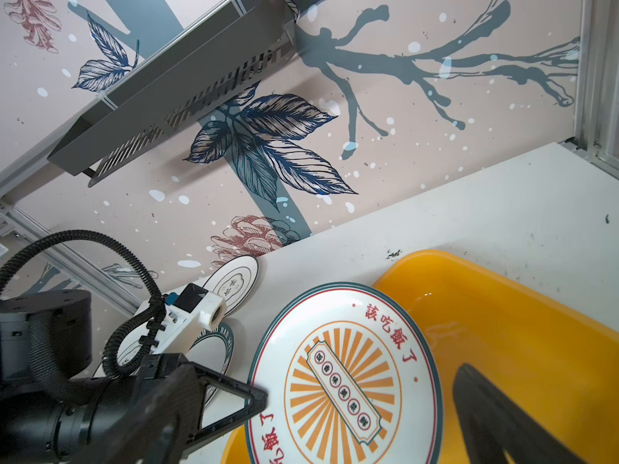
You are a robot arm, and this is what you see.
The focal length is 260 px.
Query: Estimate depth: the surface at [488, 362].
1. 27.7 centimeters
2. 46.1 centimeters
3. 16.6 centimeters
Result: 1
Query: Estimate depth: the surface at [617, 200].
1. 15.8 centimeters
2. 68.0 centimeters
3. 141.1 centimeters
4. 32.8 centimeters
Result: 4
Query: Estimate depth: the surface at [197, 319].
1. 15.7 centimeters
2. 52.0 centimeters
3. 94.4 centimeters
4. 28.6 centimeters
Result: 4
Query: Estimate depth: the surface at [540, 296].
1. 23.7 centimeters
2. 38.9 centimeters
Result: 1
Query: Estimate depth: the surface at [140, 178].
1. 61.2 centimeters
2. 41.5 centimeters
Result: 1
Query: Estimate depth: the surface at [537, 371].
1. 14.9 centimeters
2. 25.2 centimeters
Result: 2
